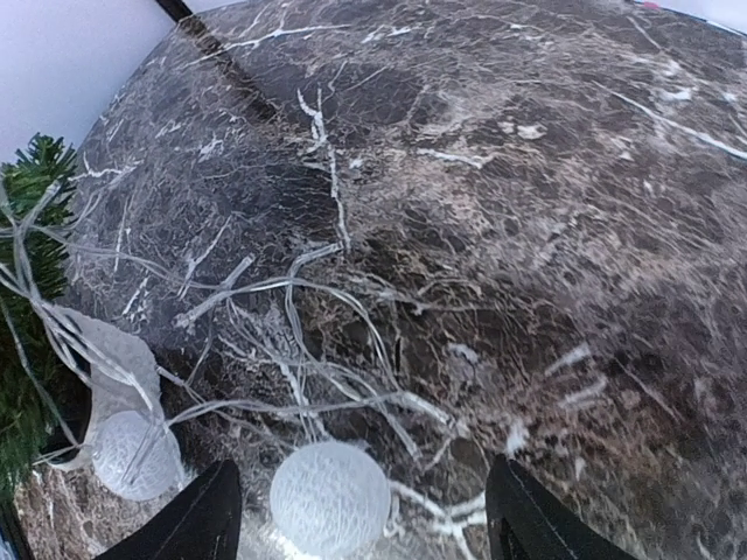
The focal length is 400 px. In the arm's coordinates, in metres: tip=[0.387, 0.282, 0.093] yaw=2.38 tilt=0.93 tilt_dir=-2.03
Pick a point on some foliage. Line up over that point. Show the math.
Foliage: at (35, 419)
Going straight down, the gripper lands at: (433, 468)
Offset right in the image: about -0.177 m
Offset up in the image: about 0.006 m
Image right, in the arm's axes = (cos(yaw), sin(yaw)) = (cos(2.38), sin(2.38)) = (-0.724, 0.690)
Image up, in the arm's axes = (-sin(yaw), cos(yaw)) = (-0.690, -0.724)
Move = offset right * image right + offset up * image up = -0.177 * (-0.724, 0.690) + 0.006 * (-0.690, -0.724) = (0.124, -0.126) m
New position = tip + move = (0.387, 0.282) + (0.124, -0.126) = (0.511, 0.156) m
Length of the move = sqrt(0.124^2 + (-0.126)^2) = 0.177 m
Lined up before moving (within 0.02 m)? 0.177 >= 0.02, so no
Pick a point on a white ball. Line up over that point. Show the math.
White ball: at (123, 432)
Going straight down, the gripper lands at: (433, 468)
Offset right in the image: about -0.169 m
Offset up in the image: about 0.008 m
Image right, in the arm's axes = (cos(yaw), sin(yaw)) = (cos(2.38), sin(2.38)) = (-0.724, 0.690)
Image up, in the arm's axes = (-sin(yaw), cos(yaw)) = (-0.690, -0.724)
Move = offset right * image right + offset up * image up = -0.169 * (-0.724, 0.690) + 0.008 * (-0.690, -0.724) = (0.117, -0.122) m
New position = tip + move = (0.387, 0.282) + (0.117, -0.122) = (0.504, 0.160) m
Length of the move = sqrt(0.117^2 + (-0.122)^2) = 0.169 m
Lined up before moving (within 0.02 m)? 0.169 >= 0.02, so no
